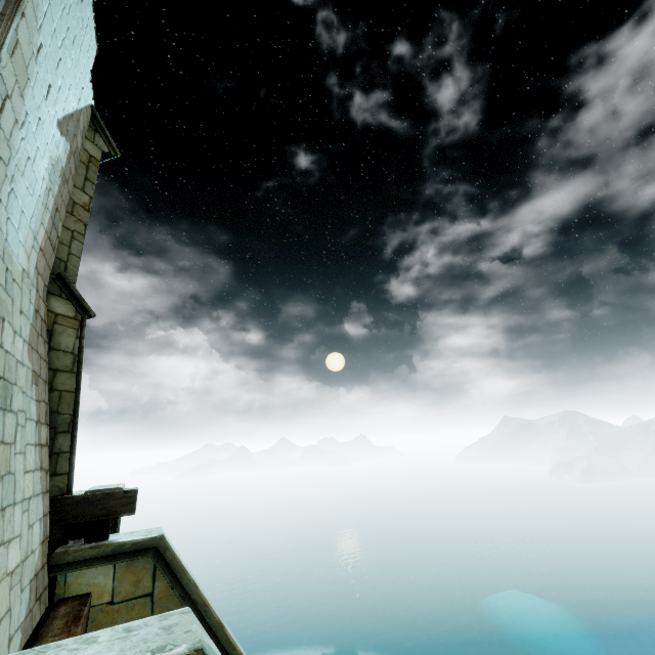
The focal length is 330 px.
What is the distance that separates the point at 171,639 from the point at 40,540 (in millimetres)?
3903

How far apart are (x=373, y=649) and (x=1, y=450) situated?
108 meters

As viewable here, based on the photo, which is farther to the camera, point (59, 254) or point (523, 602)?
point (523, 602)

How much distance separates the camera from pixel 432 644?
74812 mm

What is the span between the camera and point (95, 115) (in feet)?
25.3

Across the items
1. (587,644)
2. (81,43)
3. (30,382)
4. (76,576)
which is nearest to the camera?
(30,382)

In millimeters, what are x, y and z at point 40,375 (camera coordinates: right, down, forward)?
(-4739, 786, 5406)

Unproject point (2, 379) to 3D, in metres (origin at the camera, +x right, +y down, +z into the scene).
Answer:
(-3.77, 0.60, 3.80)

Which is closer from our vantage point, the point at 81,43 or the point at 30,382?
the point at 30,382

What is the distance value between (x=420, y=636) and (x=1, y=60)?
109 meters

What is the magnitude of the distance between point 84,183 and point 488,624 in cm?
10570

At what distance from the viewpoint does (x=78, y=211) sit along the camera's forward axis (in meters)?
6.96

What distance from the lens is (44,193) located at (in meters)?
5.43

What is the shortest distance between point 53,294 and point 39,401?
83.4 inches

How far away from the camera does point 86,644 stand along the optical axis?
2619mm

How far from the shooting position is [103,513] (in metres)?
5.89

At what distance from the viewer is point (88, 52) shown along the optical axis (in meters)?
6.90

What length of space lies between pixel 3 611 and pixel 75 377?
381 cm

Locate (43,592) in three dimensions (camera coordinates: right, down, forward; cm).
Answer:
(-427, 398, 493)

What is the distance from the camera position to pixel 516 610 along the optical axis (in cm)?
7338

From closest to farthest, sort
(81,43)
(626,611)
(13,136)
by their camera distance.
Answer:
(13,136), (81,43), (626,611)

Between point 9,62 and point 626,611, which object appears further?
point 626,611

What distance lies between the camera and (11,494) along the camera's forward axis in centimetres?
390
